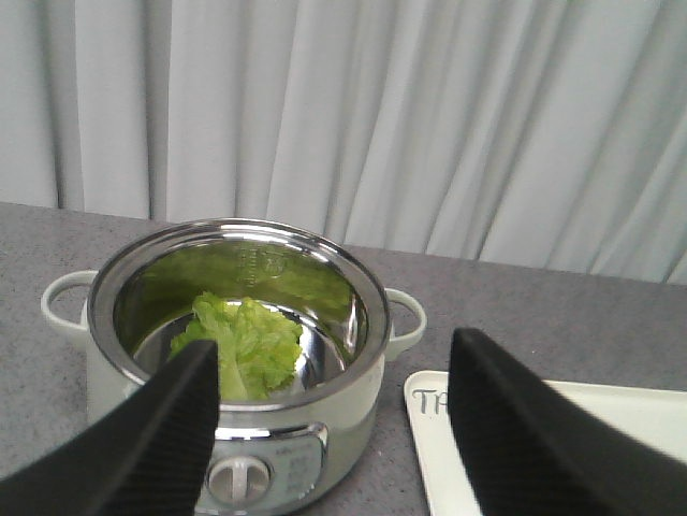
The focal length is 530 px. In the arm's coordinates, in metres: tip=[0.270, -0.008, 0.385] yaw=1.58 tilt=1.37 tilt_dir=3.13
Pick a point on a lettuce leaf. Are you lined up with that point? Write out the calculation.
Lettuce leaf: at (249, 346)
Spot straight below the gripper: below the image
Offset right in the image: about -0.029 m
Offset up in the image: about 0.250 m
Image right, in the arm's axes = (cos(yaw), sin(yaw)) = (cos(1.58), sin(1.58)) = (-0.009, 1.000)
Image up, in the arm's axes = (-sin(yaw), cos(yaw)) = (-1.000, -0.009)
Move = offset right * image right + offset up * image up = -0.029 * (-0.009, 1.000) + 0.250 * (-1.000, -0.009) = (-0.250, -0.031) m
Goal = tip + move = (0.270, -0.008) + (-0.250, -0.031) = (0.020, -0.039) m
Distance to move = sqrt((-0.250)^2 + (-0.031)^2) = 0.252 m
Lined up (within 0.02 m)? 0.252 >= 0.02, so no
